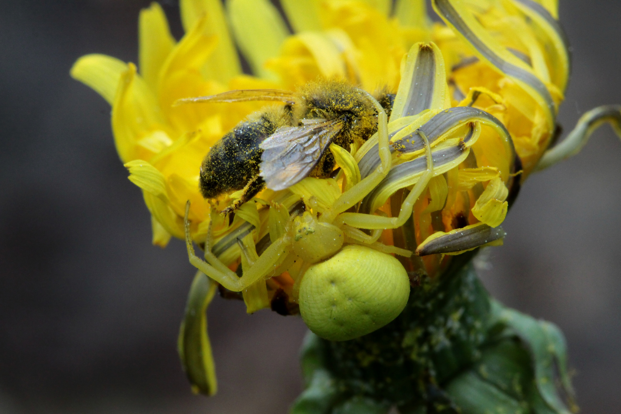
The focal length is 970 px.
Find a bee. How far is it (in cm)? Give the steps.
Pixel: (286, 138)
Edges: (201, 176), (390, 94)
Size in the image = √((390 − 201)² + (176 − 94)²) = 206 px
Actual size ≈ 1.3 cm
Distance = focal length × actual size ÷ size in the image = 970 × 1.3 ÷ 206 = 6.1 cm
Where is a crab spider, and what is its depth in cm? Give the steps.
Pixel: (321, 229)
Edges: (213, 278), (431, 170)
Size in the image = √((431 − 213)² + (278 − 170)²) = 243 px
Actual size ≈ 1.5 cm
Distance = focal length × actual size ÷ size in the image = 970 × 1.5 ÷ 243 = 6.0 cm
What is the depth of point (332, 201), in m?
0.058
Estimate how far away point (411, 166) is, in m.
0.058
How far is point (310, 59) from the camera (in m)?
0.084
